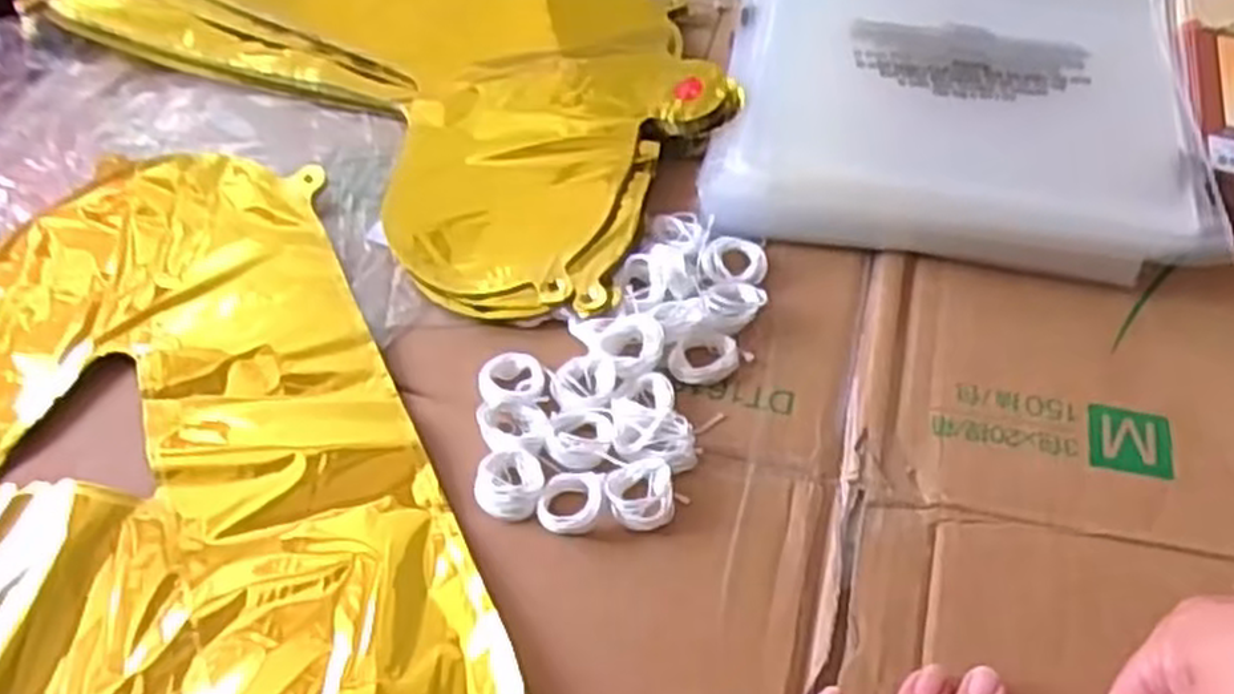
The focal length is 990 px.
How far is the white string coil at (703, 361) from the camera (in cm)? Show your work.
Opposite edges: (665, 358), (741, 358)
Actual span: about 3.3 cm
Span in the image = 741 - 665 = 76 px
Depth = focal length * actual span / span in the image = 990 * 3.3 / 76 = 43.0 cm
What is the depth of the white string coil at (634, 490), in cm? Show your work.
Opposite edges: (644, 459), (643, 531)
Actual span: about 2.9 cm
Span in the image = sqrt((644 - 643)^2 + (531 - 459)^2) = 72 px
Depth = focal length * actual span / span in the image = 990 * 2.9 / 72 = 39.9 cm
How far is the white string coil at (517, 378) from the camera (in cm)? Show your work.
Opposite edges: (477, 379), (548, 379)
Actual span: about 3.0 cm
Span in the image = 548 - 477 = 71 px
Depth = focal length * actual span / span in the image = 990 * 3.0 / 71 = 41.8 cm
